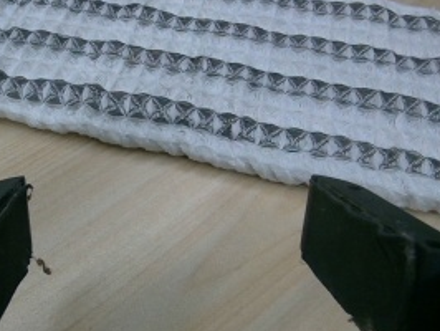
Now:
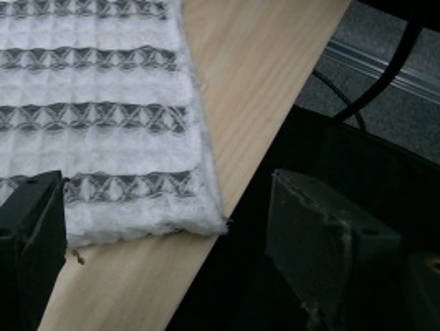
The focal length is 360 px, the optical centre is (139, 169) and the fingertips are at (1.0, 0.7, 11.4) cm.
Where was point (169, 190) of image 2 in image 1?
out of view
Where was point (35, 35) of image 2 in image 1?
[335, 30]
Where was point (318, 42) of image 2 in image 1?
out of view
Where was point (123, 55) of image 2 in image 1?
[415, 62]
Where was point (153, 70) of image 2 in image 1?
out of view
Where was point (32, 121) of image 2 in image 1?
[342, 97]
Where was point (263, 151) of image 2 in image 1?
out of view
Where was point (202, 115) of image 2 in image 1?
out of view
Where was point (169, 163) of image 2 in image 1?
out of view
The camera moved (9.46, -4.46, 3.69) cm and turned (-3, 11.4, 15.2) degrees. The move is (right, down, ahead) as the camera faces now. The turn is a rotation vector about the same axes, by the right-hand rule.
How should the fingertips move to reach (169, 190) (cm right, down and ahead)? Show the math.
Same point in image 1: out of view, so can't triangulate
Depth by eye ≈ 13.5 cm
Right of the camera = (x − centre x) × depth ÷ focal length = (169 − 139) × 13.5 ÷ 360 = 1.1 cm
Down from the camera = (y − centre y) × depth ÷ focal length = (190 − 169) × 13.5 ÷ 360 = 0.8 cm
Offset = (right, down, depth) − fingertips = (1.1, 0.8, 13.5) − (1.0, 0.7, 11.4) = (0.1, 0.1, 2.1) cm
Between the fingers? no
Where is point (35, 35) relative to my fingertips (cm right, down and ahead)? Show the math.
Same point in image 1: (335, 30)
Lens distortion: small
With the camera's turn undone = (335, 30) rotated by (3, -11.4, -15.2) degrees = (212, -17)
Shift in x = 212 − 35 = 177 px
Pixels from centre = 212 − 139 = 73 px
Depth = (focal length × move right − pixels from centre × move ahead) ÷ shift = (360 × 9.46 − 73 × 3.69) ÷ 177 = (3405.6 − 269.37) ÷ 177 = 3136.23 ÷ 177 = 17.7 cm
Right of the camera = (x − centre x) × depth ÷ focal length = (35 − 139) × 17.7 ÷ 360 = -5.1 cm
Down from the camera = (y − centre y) × depth ÷ focal length = (35 − 169) × 17.7 ÷ 360 = -6.6 cm
Offset = (right, down, depth) − fingertips = (-5.1, -6.6, 17.7) − (1.0, 0.7, 11.4) = (-6.1, -7.3, 6.3) cm
Between the fingers? no
